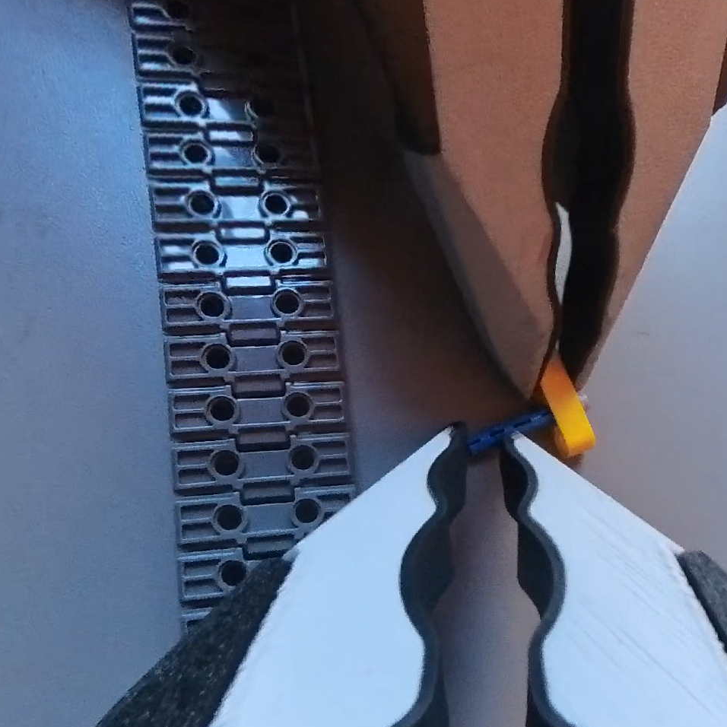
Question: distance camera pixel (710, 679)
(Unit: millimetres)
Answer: 61 mm

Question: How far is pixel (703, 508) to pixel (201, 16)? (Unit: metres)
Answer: 0.176 m

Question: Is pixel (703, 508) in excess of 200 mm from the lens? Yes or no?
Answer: no

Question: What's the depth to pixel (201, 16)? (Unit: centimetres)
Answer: 18.2 cm

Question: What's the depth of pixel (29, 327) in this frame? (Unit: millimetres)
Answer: 158 mm

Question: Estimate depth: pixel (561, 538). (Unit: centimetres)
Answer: 9.1 cm

